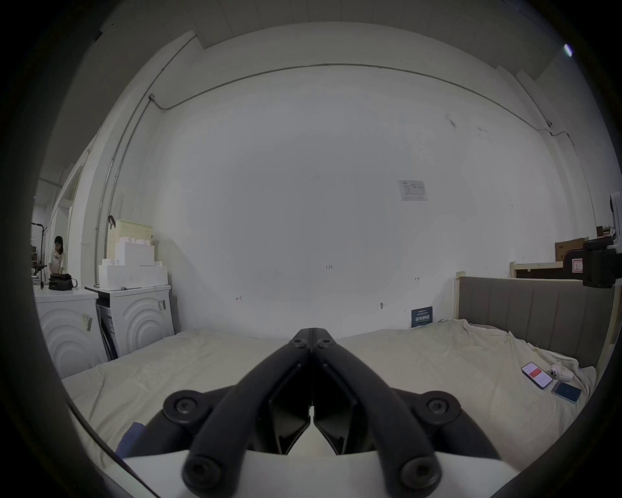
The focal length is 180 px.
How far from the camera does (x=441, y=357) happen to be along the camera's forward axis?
22.96 inches

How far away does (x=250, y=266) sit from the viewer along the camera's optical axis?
1.208 metres

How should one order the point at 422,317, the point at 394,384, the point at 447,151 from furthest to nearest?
the point at 447,151, the point at 422,317, the point at 394,384

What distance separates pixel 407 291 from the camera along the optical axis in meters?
1.116

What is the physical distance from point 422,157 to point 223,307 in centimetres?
192.9

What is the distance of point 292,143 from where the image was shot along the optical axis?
126.5cm

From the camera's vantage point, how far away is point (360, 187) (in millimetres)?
1201

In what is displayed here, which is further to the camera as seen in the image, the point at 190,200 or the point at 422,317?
the point at 190,200

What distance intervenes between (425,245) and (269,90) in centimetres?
200.9

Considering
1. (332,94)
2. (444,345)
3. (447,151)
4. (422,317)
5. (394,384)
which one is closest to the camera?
(394,384)

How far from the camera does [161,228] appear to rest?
1.306m

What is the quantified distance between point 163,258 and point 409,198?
206.5 centimetres

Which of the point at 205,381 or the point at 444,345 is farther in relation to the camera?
the point at 444,345

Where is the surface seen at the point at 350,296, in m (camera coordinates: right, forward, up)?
(0.249, 1.142, -0.299)

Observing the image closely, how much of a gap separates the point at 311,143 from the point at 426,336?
1.524 m

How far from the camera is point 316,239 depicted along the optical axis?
1.191 metres

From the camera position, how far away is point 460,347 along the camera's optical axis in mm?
596

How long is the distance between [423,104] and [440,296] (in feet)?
5.973

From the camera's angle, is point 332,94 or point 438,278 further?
point 332,94

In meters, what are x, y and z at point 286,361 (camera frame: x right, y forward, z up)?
(-0.012, 0.074, -0.051)

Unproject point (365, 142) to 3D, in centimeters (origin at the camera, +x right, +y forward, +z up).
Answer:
(41.8, 122.8, 83.4)

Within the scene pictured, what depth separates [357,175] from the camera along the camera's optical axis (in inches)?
47.61

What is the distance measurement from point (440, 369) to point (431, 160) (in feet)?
4.797
